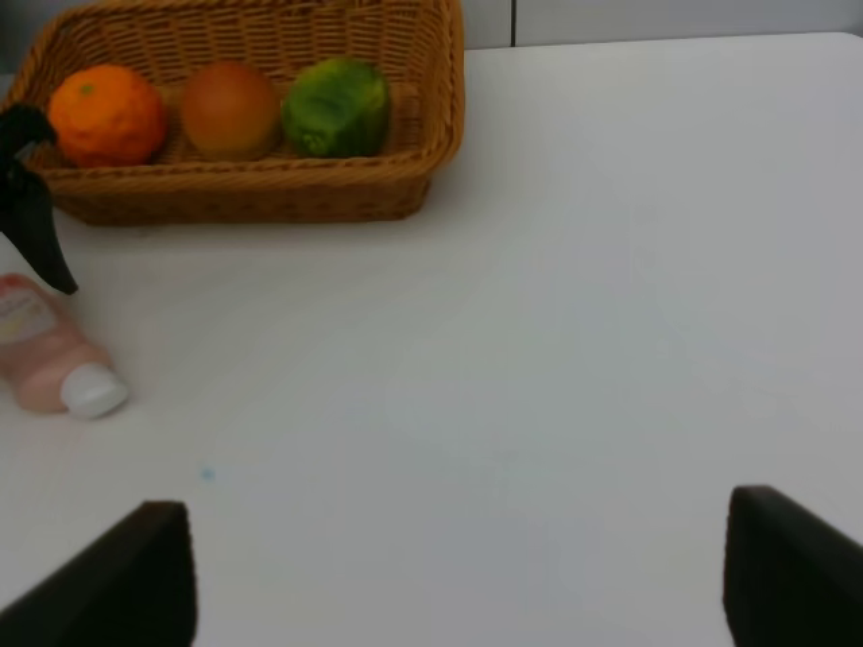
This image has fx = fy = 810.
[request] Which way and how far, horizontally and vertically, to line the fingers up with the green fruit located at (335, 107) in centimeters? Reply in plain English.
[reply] Needs 5.9 cm to the left and 1.0 cm up to point at the green fruit located at (335, 107).
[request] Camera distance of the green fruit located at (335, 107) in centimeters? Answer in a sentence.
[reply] That's 49.1 cm.
